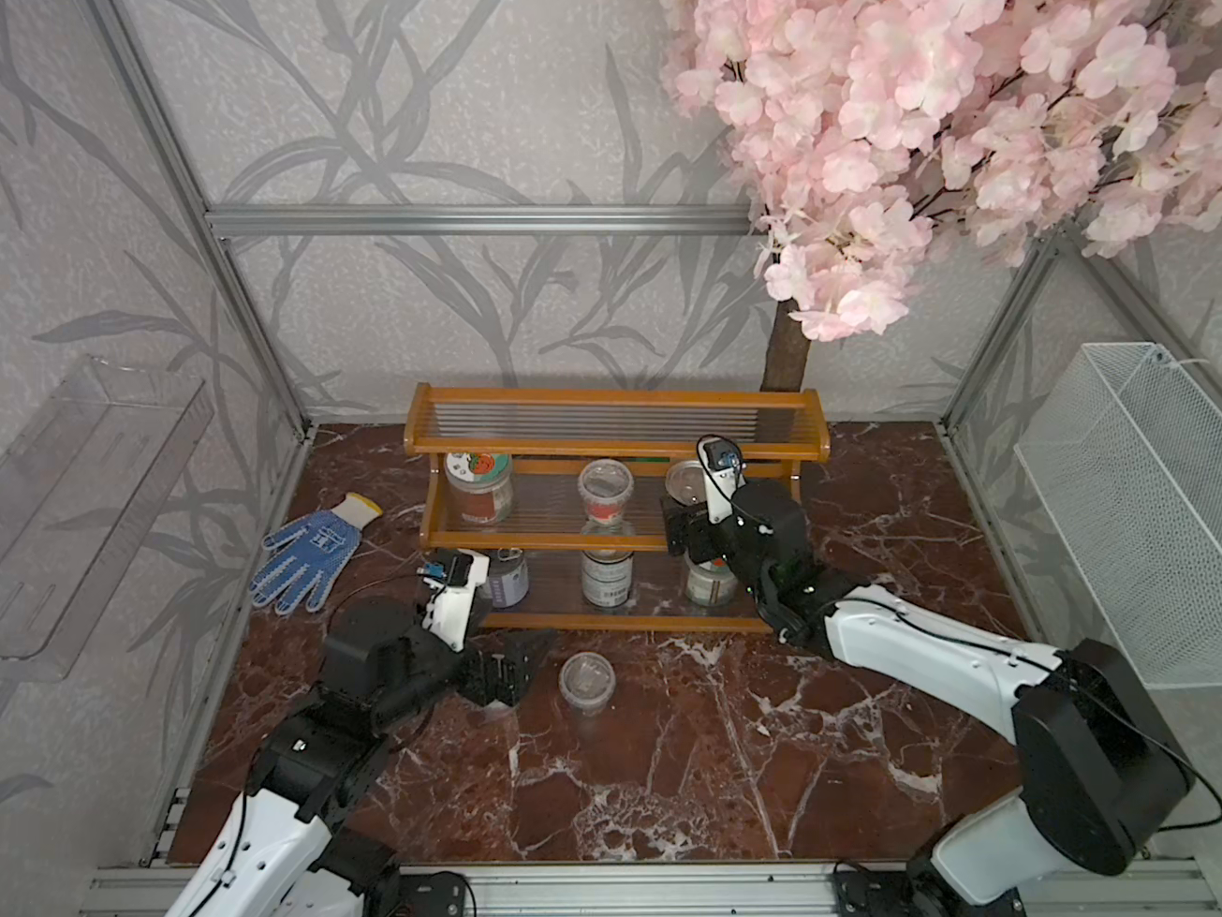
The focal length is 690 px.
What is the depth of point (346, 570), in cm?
103.9
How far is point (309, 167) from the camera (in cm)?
92.4
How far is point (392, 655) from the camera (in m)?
0.562
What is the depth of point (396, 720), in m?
0.603
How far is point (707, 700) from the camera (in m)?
0.911
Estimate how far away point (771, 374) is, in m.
0.936
